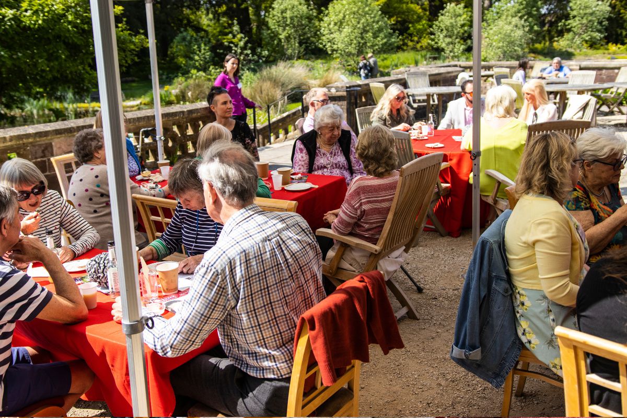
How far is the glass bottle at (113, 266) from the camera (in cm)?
237.9
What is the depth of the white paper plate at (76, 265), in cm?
269.3
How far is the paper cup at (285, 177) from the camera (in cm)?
417.6
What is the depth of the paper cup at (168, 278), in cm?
233.6
